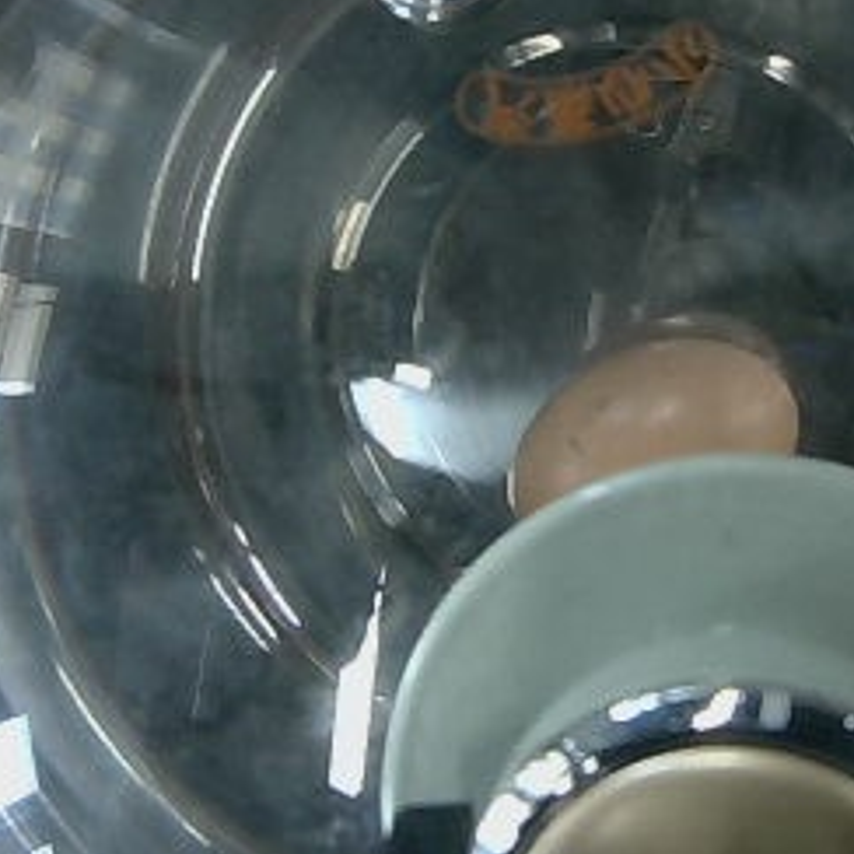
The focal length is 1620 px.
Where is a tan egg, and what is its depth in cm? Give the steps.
Pixel: (673, 397)
Endpoints: (523, 441), (786, 380)
Apparent size = √((786 - 523)² + (441 - 380)²) = 270 px
Actual size ≈ 4.8 cm
Depth = focal length × actual size / apparent size = 1620 × 4.8 / 270 = 28.8 cm
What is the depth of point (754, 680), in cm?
13.8
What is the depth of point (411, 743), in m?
0.151
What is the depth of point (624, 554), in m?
0.150
